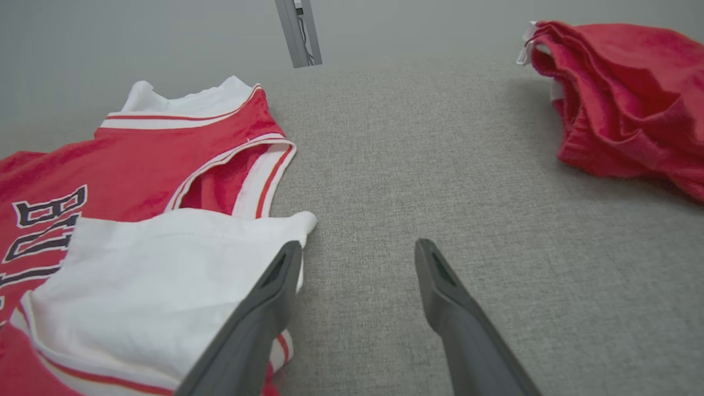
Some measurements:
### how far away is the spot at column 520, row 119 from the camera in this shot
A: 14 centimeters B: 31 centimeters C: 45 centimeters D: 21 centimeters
D

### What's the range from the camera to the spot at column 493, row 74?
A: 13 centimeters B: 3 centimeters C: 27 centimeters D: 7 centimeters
C

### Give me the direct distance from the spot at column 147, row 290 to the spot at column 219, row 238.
4 centimeters

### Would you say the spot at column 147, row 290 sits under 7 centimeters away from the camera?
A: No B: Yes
A

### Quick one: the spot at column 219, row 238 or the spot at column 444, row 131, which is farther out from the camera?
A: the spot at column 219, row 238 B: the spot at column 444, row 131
B

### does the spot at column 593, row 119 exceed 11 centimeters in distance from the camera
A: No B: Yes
B

